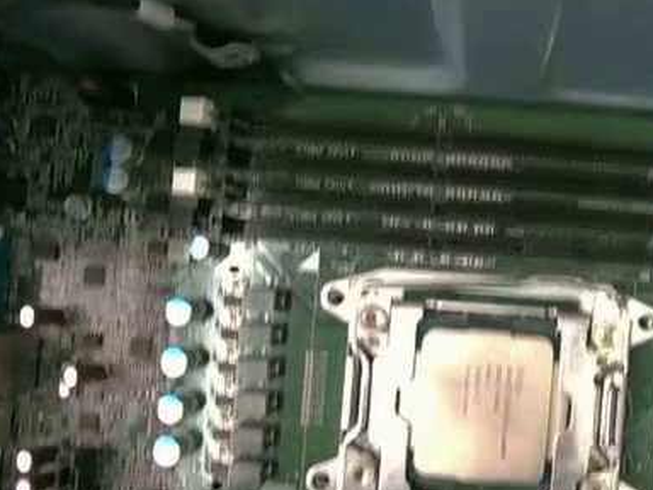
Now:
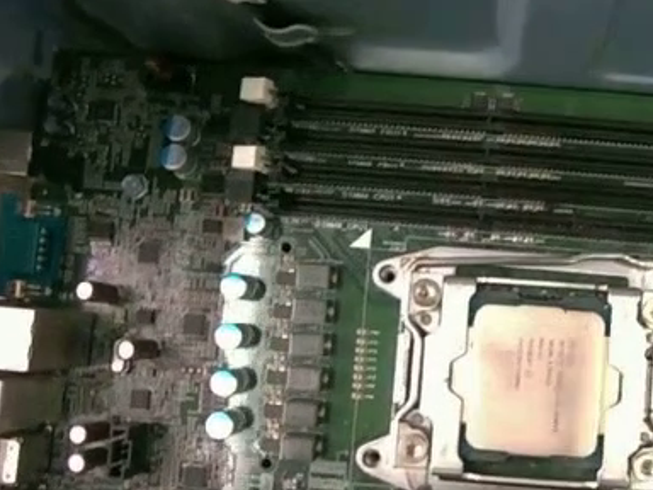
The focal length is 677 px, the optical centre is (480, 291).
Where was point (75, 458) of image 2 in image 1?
[22, 484]
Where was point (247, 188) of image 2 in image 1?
[187, 214]
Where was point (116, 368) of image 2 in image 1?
[63, 393]
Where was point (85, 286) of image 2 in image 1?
[28, 311]
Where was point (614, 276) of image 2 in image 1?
[565, 299]
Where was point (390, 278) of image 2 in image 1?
[338, 300]
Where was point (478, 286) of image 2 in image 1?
[426, 310]
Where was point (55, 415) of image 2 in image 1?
[3, 439]
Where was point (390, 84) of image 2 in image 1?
[337, 100]
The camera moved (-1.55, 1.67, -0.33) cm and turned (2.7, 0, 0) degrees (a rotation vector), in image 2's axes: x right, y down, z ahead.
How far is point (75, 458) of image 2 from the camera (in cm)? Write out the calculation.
Match in image 1: (22, 484)
Lens distortion: too large to triangulate
Depth by eye ≈ 19.5 cm
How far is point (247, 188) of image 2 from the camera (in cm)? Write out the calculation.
Match in image 1: (187, 214)
Lens distortion: small
With the camera's turn undone = (187, 214) rotated by (-2.7, 0, 0) degrees = (188, 246)
Disparity in x = 188 - 247 = -59 px
Pixels from centre = 188 - 480 = -292 px
Depth = (focal length × move right - pixels from centre × move ahead) / disparity = (677 × (-1.55) - (-292) × (-0.33)) / (-59) = (-1049.35 - 96.36) / (-59) = -1145.71 / (-59) = 19.4 cm
